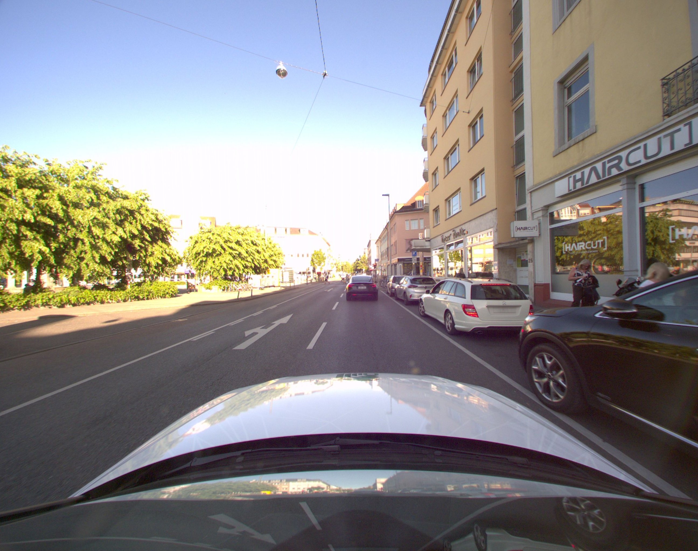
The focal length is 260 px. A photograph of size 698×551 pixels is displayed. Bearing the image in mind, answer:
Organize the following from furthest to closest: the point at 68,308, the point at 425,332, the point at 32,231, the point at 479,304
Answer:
the point at 68,308 > the point at 32,231 > the point at 425,332 > the point at 479,304

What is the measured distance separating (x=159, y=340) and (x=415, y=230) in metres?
38.7

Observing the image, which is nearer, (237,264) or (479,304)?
(479,304)

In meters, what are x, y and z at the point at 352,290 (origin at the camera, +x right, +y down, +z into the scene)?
(-0.09, 0.89, 14.38)

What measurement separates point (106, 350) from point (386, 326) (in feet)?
22.3

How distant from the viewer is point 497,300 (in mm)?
5722

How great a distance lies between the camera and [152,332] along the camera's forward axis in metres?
7.88

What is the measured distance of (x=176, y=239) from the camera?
798 inches

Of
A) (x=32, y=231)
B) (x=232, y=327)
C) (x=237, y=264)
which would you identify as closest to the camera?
(x=232, y=327)

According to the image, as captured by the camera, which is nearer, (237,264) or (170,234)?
(170,234)

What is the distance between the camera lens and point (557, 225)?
9.09 metres

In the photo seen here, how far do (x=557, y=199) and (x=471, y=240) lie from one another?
7.33 meters

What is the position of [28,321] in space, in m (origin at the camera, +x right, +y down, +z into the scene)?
(-12.59, 1.83, 10.11)

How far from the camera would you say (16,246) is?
12.0 metres

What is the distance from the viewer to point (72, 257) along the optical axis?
13.9m

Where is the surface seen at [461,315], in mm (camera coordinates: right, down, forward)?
(2468, 941, 5975)

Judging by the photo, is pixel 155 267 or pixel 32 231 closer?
pixel 32 231

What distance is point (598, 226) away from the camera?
32.3 feet

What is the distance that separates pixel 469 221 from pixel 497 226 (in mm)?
3150

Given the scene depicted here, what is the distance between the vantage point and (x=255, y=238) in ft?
101

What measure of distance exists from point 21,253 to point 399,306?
17.7 m

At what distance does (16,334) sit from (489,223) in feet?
60.7

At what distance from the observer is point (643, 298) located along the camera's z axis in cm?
219
